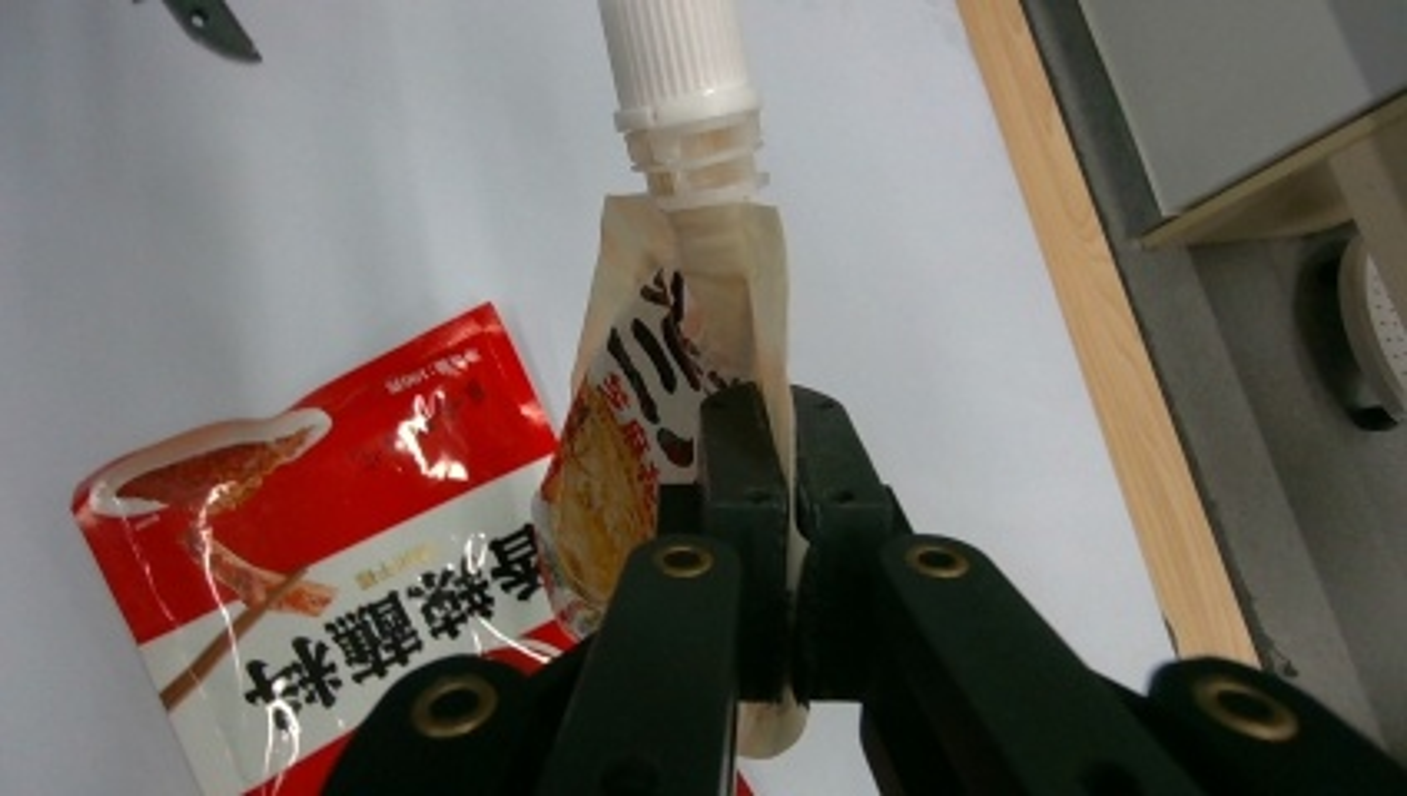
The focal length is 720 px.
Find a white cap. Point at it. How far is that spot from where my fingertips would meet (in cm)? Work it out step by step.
Where the fingertips would meet: pixel (759, 439), depth ≈ 11.2 cm
White cap: pixel (671, 38), depth ≈ 8.7 cm
Forward = object depth - fingertip depth = 8.7 - 11.2 = -2.5 cm
Right of the fingertips ≈ -1.2 cm
Down from the fingertips ≈ -5.0 cm
Distance = √(forward² + right² + down²) = √((-2.5)² + (-1.2)² + (-5.0)²) = 5.7 cm
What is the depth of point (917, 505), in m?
0.354
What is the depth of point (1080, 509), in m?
0.389
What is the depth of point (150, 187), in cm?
27.6
